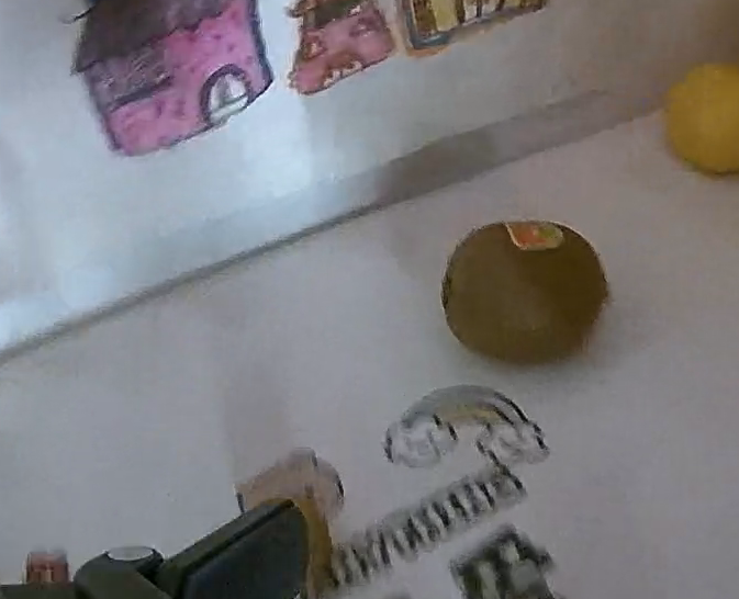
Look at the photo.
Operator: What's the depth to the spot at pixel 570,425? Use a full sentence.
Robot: The estimated depth of the spot at pixel 570,425 from the camera is 299 mm.
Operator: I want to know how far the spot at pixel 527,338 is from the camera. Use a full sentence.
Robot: In this image, the depth of the spot at pixel 527,338 is roughly 302 mm.
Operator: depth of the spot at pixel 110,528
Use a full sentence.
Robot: The estimated depth of the spot at pixel 110,528 from the camera is 291 mm.
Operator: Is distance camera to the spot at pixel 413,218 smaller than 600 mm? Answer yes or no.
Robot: Yes
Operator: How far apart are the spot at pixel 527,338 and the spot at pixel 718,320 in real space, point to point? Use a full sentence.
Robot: From the spot at pixel 527,338 to the spot at pixel 718,320 it is 91 mm.
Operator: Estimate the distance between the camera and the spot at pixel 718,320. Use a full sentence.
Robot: The camera's distance to the spot at pixel 718,320 comes out to 326 mm.
